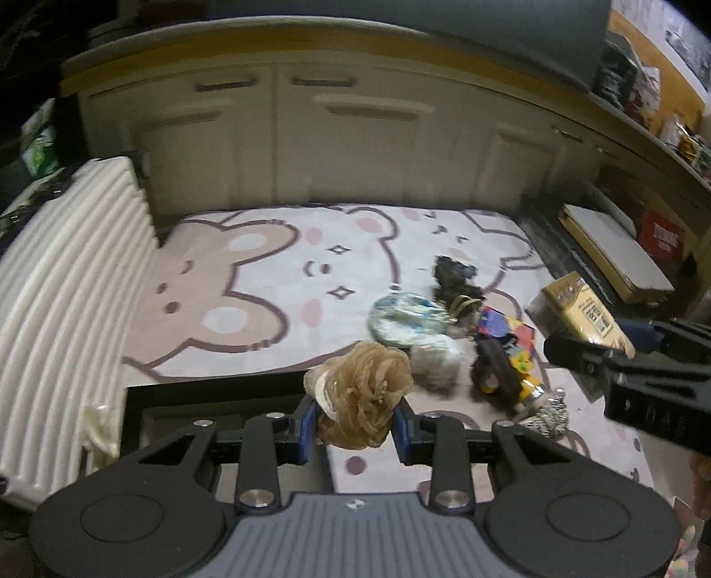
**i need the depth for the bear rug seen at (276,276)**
479 millimeters

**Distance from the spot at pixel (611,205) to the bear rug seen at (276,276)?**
737 millimeters

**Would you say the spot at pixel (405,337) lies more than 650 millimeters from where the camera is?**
No

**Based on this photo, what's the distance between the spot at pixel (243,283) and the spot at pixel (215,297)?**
47 millimeters

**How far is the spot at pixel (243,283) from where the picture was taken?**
464 millimeters

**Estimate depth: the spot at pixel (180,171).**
511 millimeters

